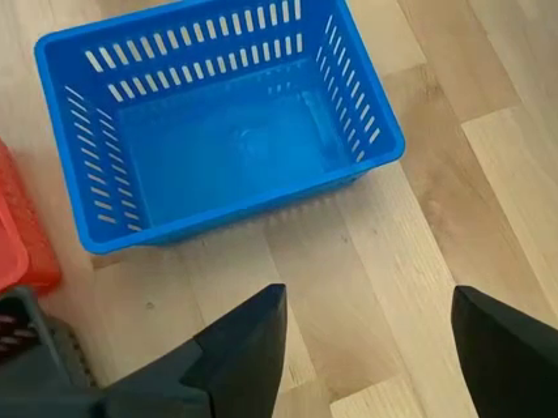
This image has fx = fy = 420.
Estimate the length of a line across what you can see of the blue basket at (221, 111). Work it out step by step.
Real size ≈ 15.1 cm
Edges: (59, 150), (374, 72)
Size in pixels = √((374 − 59)² + (150 − 72)²) = 325 px
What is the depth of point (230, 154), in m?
0.254
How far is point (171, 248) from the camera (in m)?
0.240
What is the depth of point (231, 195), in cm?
24.8
